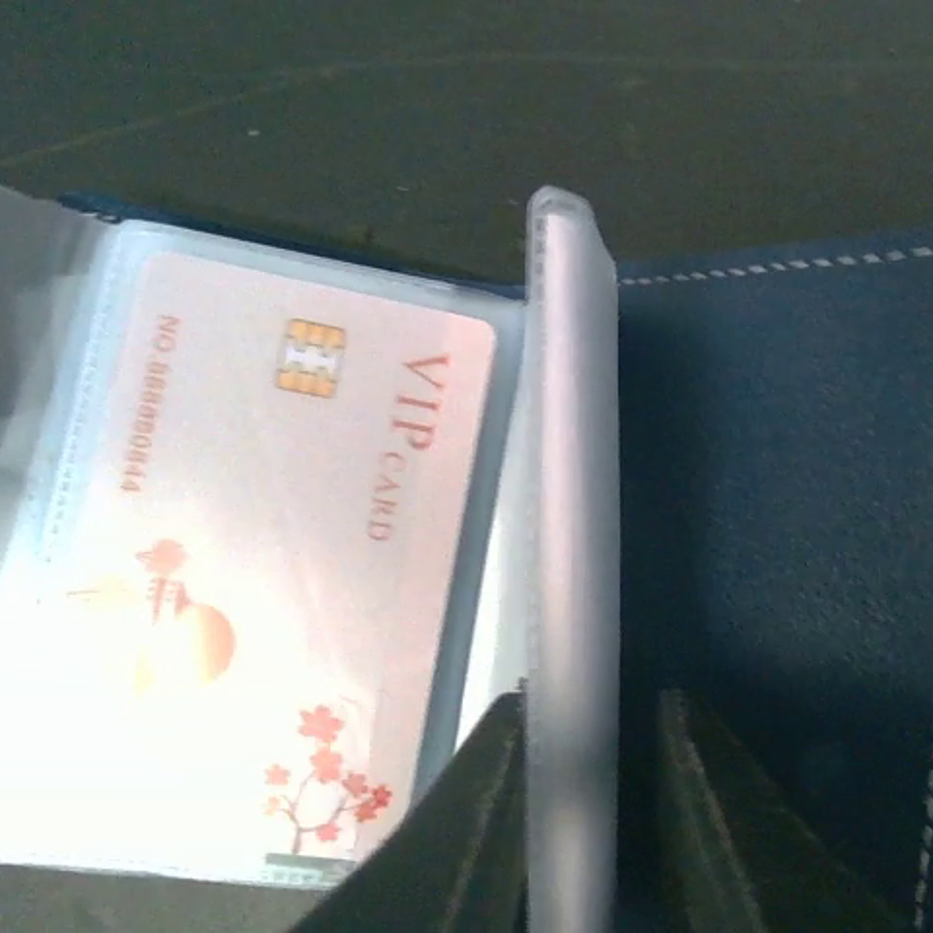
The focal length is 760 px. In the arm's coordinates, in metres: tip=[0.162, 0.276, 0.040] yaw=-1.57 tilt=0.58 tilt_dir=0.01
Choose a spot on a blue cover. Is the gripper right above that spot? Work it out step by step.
Blue cover: pixel (770, 613)
Going straight down, the gripper lands at: (601, 733)
Gap right in the picture ≈ 0.020 m
Gap up in the picture ≈ 0.015 m
Picture right, in the arm's axes = (cos(yaw), sin(yaw)) = (cos(-1.57), sin(-1.57)) = (0.001, -1.000)
Picture up, in the arm's axes = (-sin(yaw), cos(yaw)) = (1.000, 0.001)
Move = gap right × picture right + gap up × picture up = 0.020 × (0.001, -1.000) + 0.015 × (1.000, 0.001) = (0.015, -0.020) m
New position = tip + move = (0.162, 0.276) + (0.015, -0.020) = (0.177, 0.256) m
Length of the move = √(0.015² + (-0.020)²) = 0.025 m
Lined up (within 0.02 m)? 0.025 ≥ 0.02, so no
